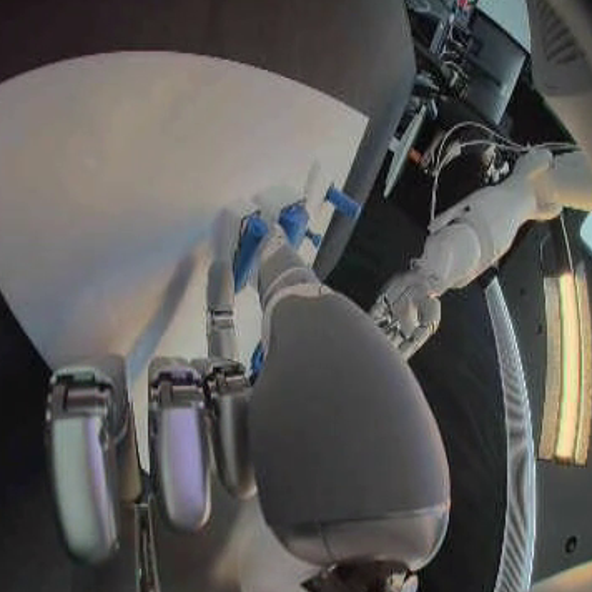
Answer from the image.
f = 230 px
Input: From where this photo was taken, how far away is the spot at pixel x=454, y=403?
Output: 120.0 cm
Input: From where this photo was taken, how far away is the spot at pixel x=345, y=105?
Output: 21.0 cm
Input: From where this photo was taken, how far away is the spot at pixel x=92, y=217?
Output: 5.9 cm
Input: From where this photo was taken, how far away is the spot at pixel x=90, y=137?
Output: 4.7 cm
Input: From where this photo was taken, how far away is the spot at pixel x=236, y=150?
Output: 11.6 cm
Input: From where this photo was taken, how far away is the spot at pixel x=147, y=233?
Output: 8.7 cm
